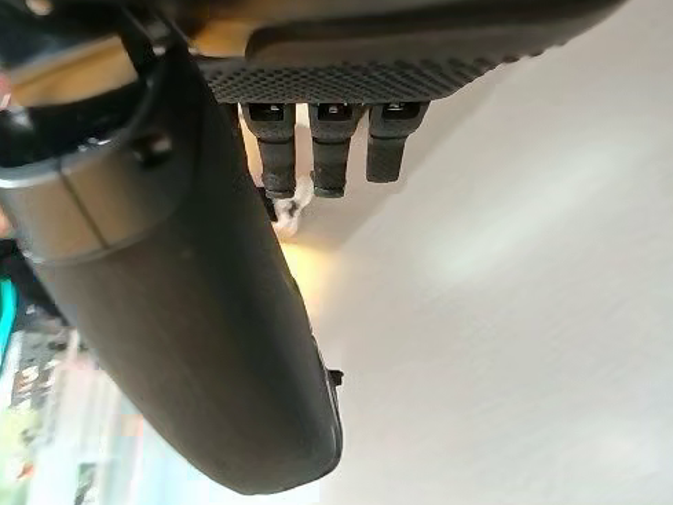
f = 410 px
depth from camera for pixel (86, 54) 4.6cm
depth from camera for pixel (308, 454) 10.2cm
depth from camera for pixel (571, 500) 22.3cm
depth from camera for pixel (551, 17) 5.6cm
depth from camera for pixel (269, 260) 7.6cm
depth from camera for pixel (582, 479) 22.2cm
